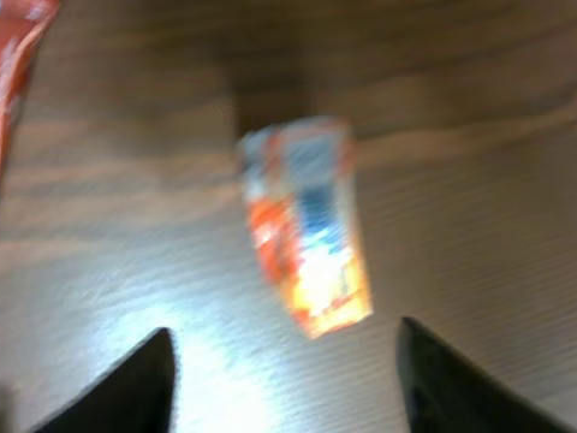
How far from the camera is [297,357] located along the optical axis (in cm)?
20.1

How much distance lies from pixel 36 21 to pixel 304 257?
0.438 ft

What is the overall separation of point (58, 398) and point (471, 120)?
24.0 cm

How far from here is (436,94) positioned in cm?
19.4

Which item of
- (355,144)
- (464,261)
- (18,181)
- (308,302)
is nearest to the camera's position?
(308,302)

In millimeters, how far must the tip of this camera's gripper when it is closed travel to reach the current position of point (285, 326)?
103

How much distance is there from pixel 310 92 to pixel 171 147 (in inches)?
2.65

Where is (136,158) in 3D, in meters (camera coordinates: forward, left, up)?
(0.164, 0.065, 0.025)

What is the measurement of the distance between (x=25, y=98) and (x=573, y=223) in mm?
286

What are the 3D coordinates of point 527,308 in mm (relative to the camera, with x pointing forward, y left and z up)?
(233, -141, -54)

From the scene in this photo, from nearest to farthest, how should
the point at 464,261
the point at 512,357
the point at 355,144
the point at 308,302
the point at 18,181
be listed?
the point at 308,302
the point at 18,181
the point at 355,144
the point at 464,261
the point at 512,357

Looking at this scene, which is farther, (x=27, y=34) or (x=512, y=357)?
(x=512, y=357)

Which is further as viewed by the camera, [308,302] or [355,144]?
[355,144]

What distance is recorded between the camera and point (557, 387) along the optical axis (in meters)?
0.252

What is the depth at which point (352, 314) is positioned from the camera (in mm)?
138

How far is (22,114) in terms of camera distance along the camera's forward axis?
0.494 feet

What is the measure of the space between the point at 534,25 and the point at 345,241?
165 mm

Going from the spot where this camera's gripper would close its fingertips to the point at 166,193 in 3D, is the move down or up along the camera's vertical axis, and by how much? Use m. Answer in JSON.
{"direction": "up", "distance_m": 0.045}

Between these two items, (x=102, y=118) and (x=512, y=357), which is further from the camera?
(x=512, y=357)

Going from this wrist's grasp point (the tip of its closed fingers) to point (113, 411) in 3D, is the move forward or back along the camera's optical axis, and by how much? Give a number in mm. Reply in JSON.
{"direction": "back", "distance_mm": 34}

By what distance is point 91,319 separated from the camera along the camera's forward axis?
172 mm

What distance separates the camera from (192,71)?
0.164 metres

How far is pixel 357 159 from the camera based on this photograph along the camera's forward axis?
19.0cm

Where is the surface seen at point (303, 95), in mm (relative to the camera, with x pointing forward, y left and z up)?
(177, -7, 55)

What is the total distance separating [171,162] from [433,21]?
140 mm

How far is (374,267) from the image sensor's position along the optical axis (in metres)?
0.203

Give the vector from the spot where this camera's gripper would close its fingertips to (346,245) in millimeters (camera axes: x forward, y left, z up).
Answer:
(36, -22, 25)
